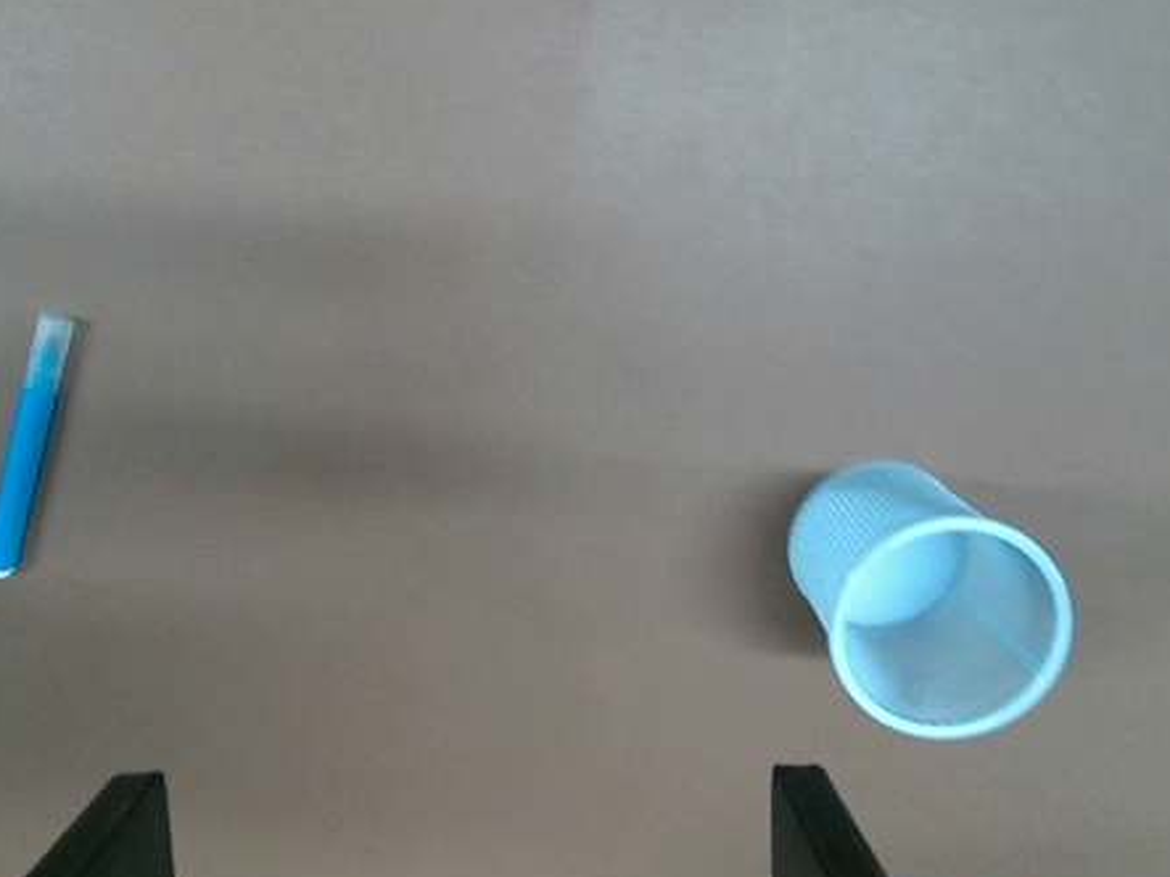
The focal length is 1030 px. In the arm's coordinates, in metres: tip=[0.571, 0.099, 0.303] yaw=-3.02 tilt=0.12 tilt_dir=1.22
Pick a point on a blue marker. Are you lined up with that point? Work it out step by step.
Blue marker: at (38, 402)
Spot straight below the gripper: (546, 391)
Gap right in the picture ≈ -0.232 m
Gap up in the picture ≈ -0.003 m
Picture right, in the arm's axes = (cos(yaw), sin(yaw)) = (cos(-3.02), sin(-3.02)) = (-0.993, -0.121)
Picture up, in the arm's axes = (-sin(yaw), cos(yaw)) = (0.121, -0.993)
Move = gap right · picture right + gap up · picture up = -0.232 · (-0.993, -0.121) + (-0.003) · (0.121, -0.993) = (0.230, 0.031) m
New position = tip + move = (0.571, 0.099) + (0.230, 0.031) = (0.801, 0.130) m
Length of the move = √(0.230² + 0.031²) = 0.232 m
Lined up (within 0.02 m)? 0.232 ≥ 0.02, so no
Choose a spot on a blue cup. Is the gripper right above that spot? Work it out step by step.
Blue cup: at (941, 606)
Spot straight below the gripper: (546, 391)
Gap right in the picture ≈ 0.182 m
Gap up in the picture ≈ -0.100 m
Picture right, in the arm's axes = (cos(yaw), sin(yaw)) = (cos(-3.02), sin(-3.02)) = (-0.993, -0.121)
Picture up, in the arm's axes = (-sin(yaw), cos(yaw)) = (0.121, -0.993)
Move = gap right · picture right + gap up · picture up = 0.182 · (-0.993, -0.121) + (-0.100) · (0.121, -0.993) = (-0.193, 0.077) m
New position = tip + move = (0.571, 0.099) + (-0.193, 0.077) = (0.378, 0.176) m
Length of the move = √((-0.193)² + 0.077²) = 0.208 m
Lined up (within 0.02 m)? 0.208 ≥ 0.02, so no
